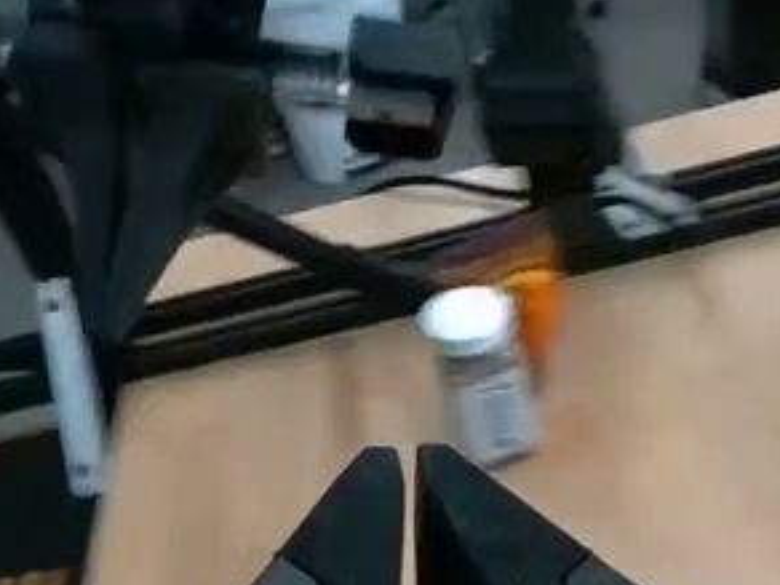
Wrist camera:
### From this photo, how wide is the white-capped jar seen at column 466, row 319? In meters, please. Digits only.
0.047

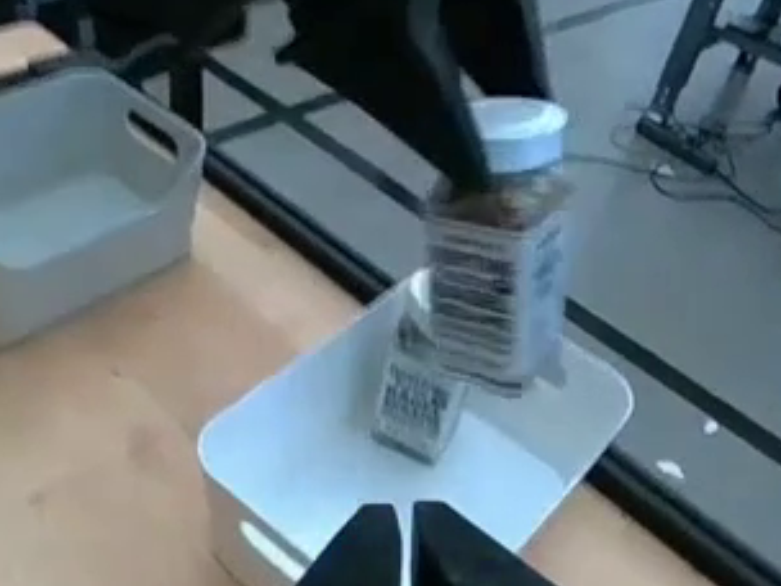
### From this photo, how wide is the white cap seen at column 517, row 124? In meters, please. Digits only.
0.029

